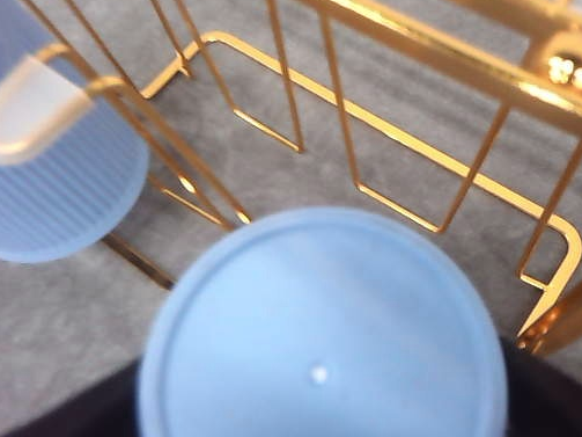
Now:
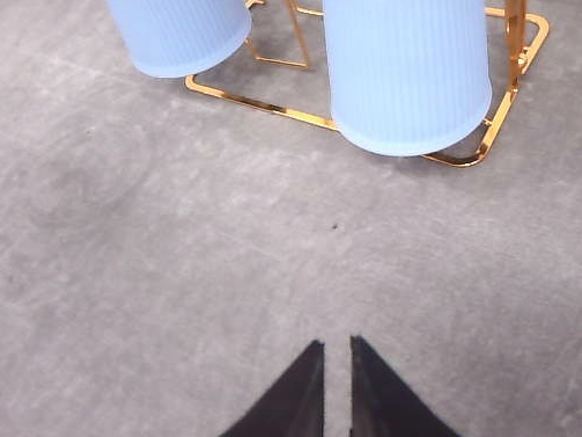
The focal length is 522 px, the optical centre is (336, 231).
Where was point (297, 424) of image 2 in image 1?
on the gripper
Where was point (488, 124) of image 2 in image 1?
hidden
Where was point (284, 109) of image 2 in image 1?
hidden
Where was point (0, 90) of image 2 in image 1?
out of view
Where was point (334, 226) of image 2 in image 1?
out of view
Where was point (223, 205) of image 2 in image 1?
out of view
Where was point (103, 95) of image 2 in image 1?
out of view
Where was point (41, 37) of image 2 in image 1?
out of view
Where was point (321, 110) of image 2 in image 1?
hidden
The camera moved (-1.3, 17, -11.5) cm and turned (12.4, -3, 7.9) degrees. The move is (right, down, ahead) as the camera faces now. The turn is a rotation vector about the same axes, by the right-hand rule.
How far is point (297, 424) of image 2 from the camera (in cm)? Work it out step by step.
In image 1: it moves with the camera, so can't triangulate
Depth ≈ 8.5 cm
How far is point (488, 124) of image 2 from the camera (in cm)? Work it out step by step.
In image 1: hidden, so can't triangulate
Depth ≈ 29.9 cm
